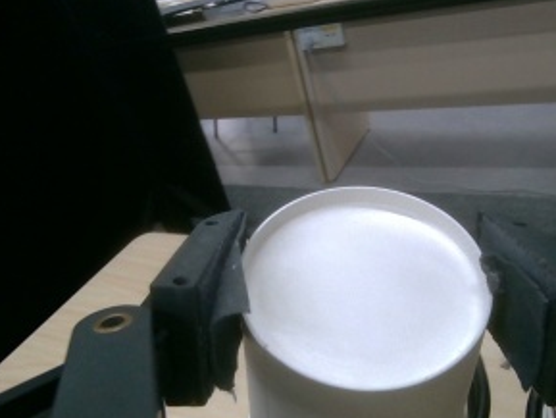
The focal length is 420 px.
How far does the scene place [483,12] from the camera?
124.2 centimetres

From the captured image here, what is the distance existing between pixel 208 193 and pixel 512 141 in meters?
1.324

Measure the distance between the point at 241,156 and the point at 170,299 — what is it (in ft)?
7.502

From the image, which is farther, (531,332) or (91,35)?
(91,35)

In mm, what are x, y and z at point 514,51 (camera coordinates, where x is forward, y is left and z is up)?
(1265, -757, 507)

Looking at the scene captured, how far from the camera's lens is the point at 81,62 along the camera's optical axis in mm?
1229

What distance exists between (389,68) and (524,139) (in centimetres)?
75.1

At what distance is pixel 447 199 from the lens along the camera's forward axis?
1543mm

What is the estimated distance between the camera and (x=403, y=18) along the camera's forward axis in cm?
136.1

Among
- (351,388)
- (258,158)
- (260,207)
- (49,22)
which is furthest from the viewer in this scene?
(258,158)

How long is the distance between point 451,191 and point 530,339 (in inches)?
64.28

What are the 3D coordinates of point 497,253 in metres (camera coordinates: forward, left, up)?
(0.084, -0.047, -0.009)

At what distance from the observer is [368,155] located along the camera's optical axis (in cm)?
197.4

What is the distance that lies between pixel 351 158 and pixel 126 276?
1559mm

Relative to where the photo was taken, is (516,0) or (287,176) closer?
(516,0)

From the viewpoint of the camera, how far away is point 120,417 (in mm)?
50

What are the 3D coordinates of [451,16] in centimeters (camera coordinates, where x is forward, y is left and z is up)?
(129.2, -55.7, 62.0)

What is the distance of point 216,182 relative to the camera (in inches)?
58.52

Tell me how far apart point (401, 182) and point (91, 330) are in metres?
1.751

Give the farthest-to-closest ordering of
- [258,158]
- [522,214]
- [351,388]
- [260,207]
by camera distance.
[258,158], [260,207], [522,214], [351,388]

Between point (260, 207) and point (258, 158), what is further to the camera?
point (258, 158)

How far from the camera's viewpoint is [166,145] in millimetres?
1429

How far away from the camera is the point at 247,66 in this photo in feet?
5.532
